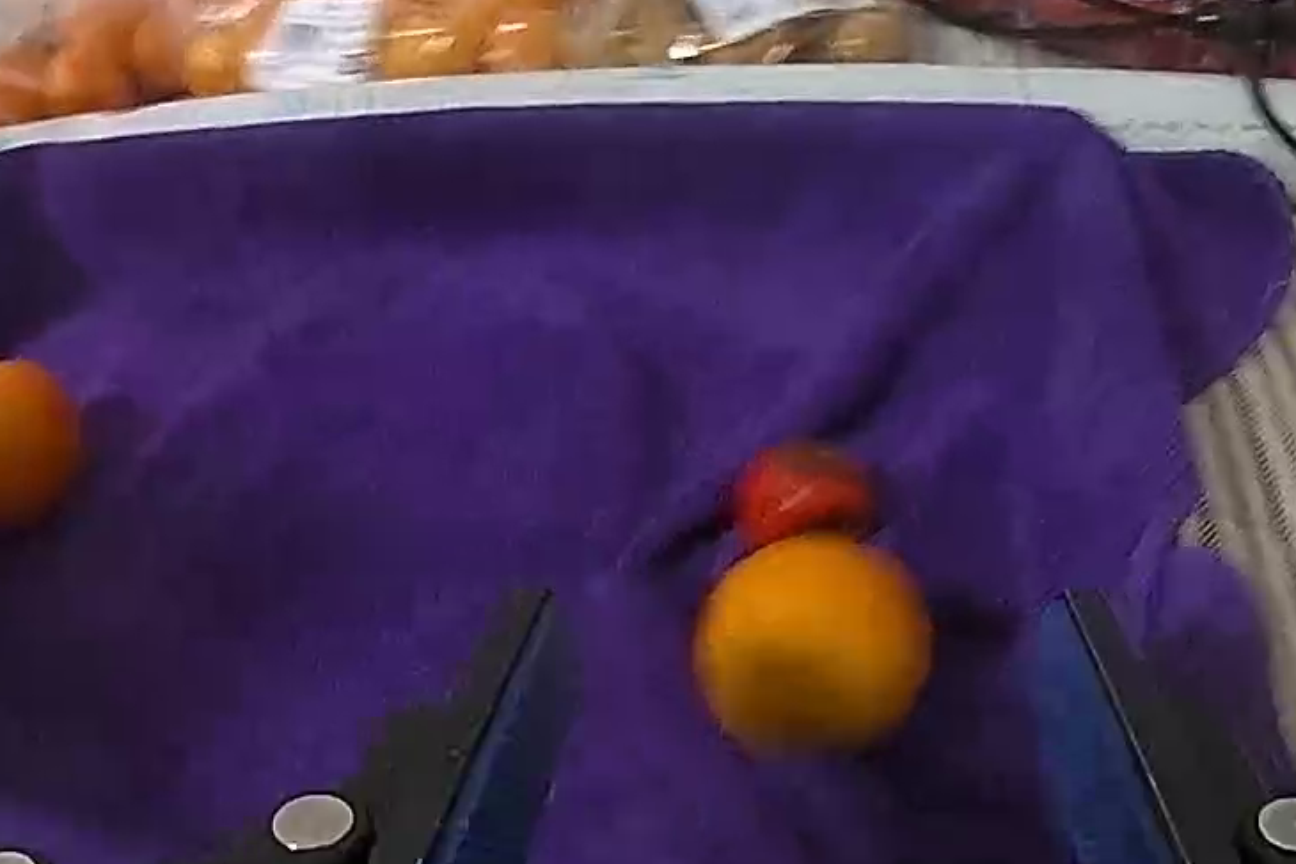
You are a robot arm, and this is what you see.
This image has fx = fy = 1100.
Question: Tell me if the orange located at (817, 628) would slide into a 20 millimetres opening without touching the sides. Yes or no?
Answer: no

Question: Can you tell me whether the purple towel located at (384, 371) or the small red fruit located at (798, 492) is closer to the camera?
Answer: the small red fruit

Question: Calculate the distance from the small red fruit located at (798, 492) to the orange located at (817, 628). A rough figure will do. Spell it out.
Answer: thirty-eight millimetres

